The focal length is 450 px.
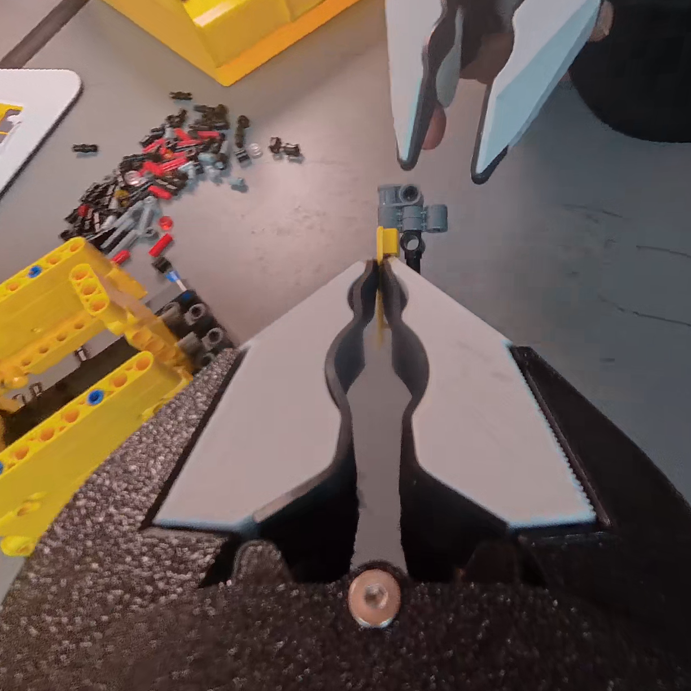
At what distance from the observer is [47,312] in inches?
7.38

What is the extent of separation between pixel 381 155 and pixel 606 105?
0.129 meters

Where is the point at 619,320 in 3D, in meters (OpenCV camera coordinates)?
(0.123, -0.012, 0.191)

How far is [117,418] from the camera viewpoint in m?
0.155

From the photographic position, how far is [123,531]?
0.068 m

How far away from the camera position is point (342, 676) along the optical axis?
1.93 inches

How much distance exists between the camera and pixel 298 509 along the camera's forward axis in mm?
69

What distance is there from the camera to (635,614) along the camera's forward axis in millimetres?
54

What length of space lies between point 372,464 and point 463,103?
22.2 centimetres

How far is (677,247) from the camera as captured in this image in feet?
0.650

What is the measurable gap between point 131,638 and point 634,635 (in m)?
0.054

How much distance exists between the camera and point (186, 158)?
11.33 inches

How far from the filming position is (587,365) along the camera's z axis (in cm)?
18.7

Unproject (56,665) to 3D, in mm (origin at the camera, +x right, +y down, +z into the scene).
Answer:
(-31, 34, 56)

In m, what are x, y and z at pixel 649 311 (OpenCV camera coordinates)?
(0.137, -0.016, 0.190)
